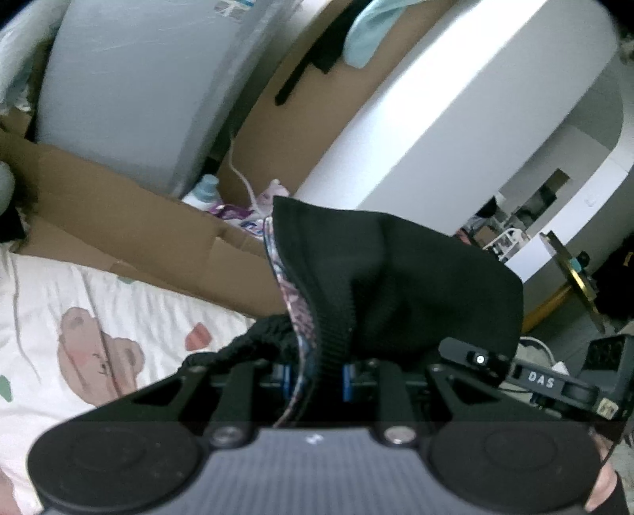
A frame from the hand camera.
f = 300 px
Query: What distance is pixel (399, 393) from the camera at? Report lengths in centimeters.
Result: 8.2 cm
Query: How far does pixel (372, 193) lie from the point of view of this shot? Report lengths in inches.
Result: 21.7 in
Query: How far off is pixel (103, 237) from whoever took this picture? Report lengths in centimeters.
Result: 59.9 cm
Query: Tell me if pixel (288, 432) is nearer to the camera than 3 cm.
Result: No
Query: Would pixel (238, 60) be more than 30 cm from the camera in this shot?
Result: Yes
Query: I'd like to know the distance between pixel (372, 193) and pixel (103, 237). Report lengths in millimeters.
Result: 653 mm
